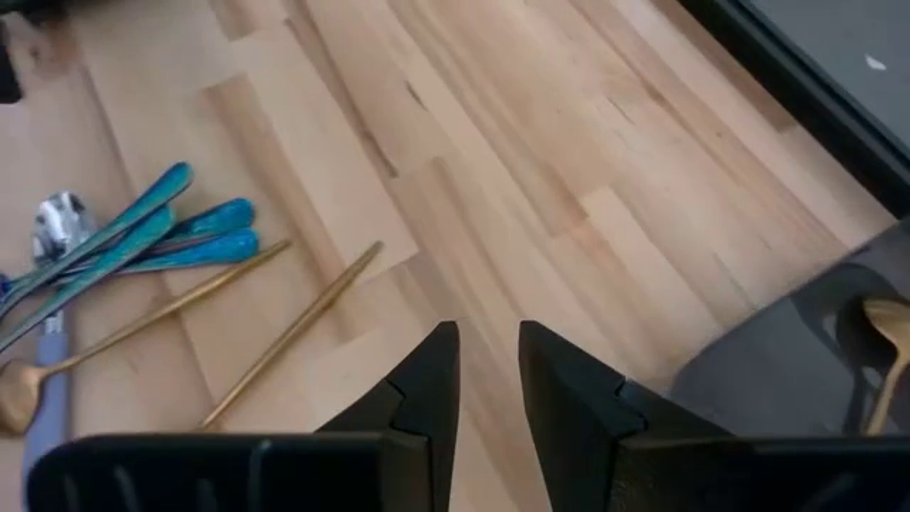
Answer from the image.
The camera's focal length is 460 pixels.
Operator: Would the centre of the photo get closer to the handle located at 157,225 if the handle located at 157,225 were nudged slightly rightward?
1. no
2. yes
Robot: 2
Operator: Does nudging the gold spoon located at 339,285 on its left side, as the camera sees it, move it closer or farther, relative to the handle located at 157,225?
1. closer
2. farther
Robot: 2
